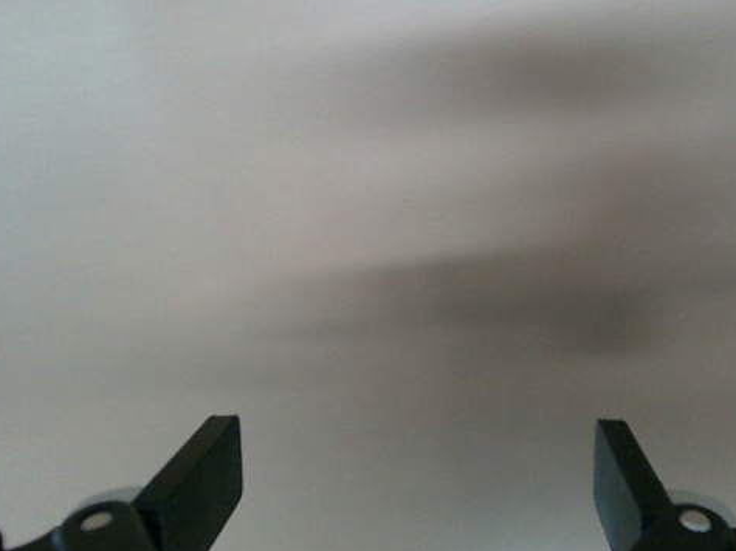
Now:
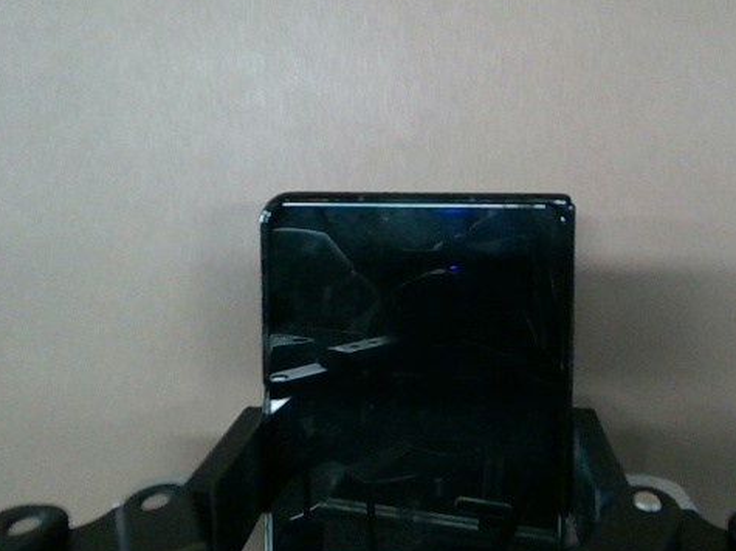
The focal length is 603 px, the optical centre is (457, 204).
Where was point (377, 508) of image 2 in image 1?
out of view
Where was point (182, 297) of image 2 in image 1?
out of view
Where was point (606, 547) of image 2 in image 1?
on the gripper
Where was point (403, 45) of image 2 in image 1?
out of view
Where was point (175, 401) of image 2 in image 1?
out of view
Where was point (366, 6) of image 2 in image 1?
out of view
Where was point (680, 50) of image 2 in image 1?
out of view
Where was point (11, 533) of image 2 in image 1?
on the gripper
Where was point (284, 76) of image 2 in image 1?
out of view
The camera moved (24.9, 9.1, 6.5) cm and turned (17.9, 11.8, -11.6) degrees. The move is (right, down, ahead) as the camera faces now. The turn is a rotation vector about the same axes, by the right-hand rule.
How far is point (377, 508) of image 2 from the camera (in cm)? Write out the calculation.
Same point in image 1: out of view, so can't triangulate
Depth by eye: about 13.5 cm
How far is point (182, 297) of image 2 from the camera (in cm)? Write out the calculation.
Same point in image 1: out of view, so can't triangulate
Depth by eye: about 16.1 cm
